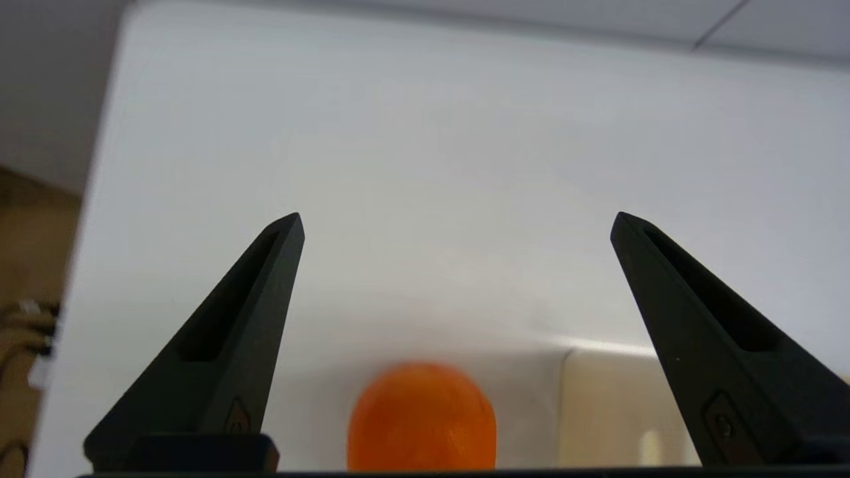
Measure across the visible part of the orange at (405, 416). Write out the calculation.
Real size ≈ 6.9 cm
Edges: (351, 417), (493, 416)
Size in pixels = √((493 - 351)² + (417 - 416)²) = 142 px
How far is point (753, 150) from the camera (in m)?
0.307
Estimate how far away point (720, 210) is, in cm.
29.6
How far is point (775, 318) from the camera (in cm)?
28.5
